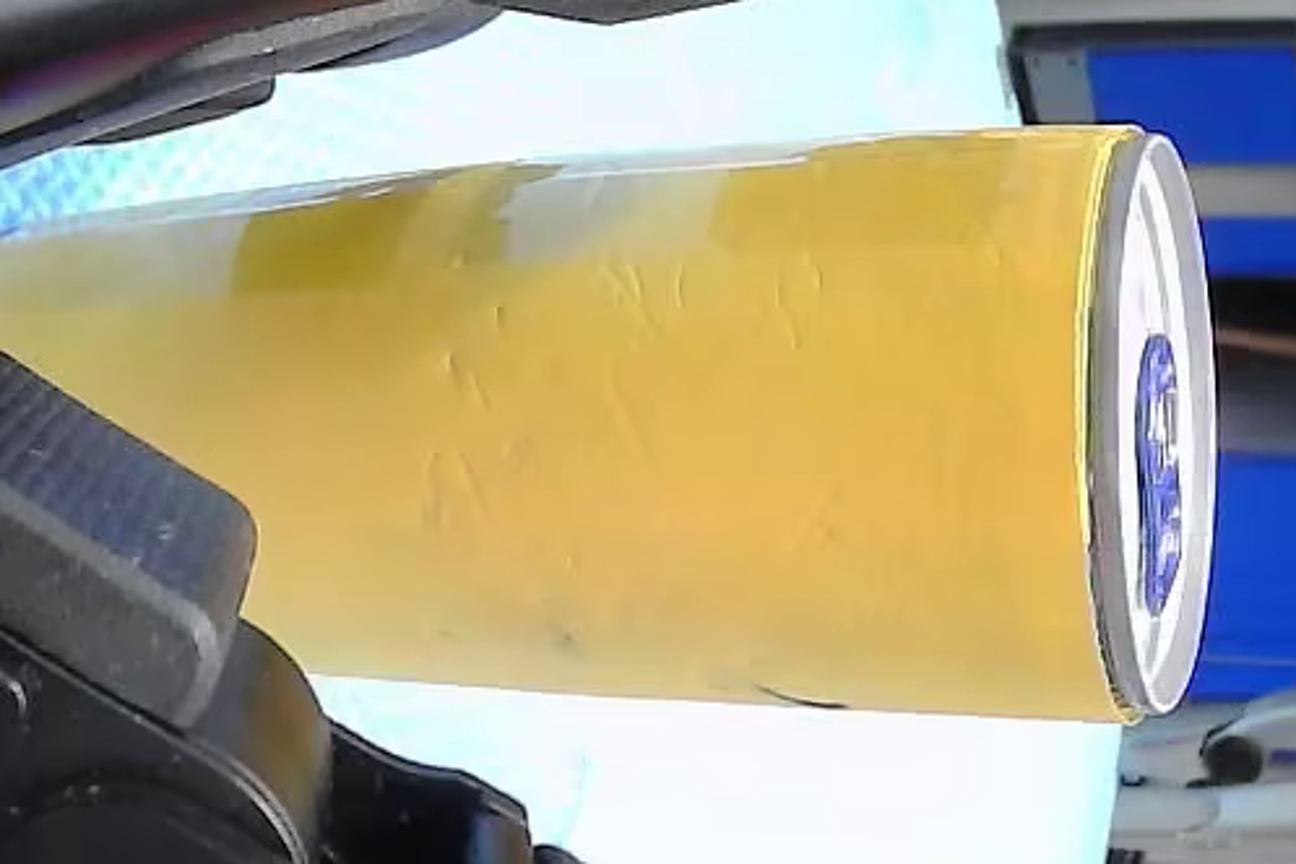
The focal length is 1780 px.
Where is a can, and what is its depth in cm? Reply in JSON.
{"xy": [836, 425], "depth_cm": 14.0}
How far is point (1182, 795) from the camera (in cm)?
242.0
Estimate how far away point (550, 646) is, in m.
0.162
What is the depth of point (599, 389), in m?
0.149
